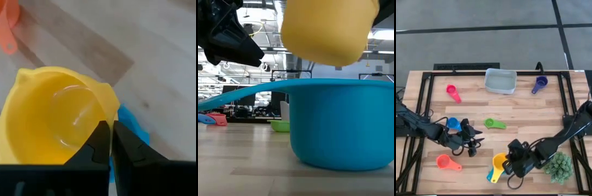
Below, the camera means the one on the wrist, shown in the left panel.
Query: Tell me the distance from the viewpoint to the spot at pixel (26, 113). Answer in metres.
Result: About 0.141 m from the camera.
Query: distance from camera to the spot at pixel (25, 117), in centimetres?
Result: Somewhere near 14.0 cm.
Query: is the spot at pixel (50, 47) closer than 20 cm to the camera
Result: no
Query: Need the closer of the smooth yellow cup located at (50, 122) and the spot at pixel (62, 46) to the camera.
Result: The smooth yellow cup located at (50, 122), it seems.
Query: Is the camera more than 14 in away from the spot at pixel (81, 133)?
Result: no
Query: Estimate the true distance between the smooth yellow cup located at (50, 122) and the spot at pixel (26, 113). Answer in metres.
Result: 0.022 m
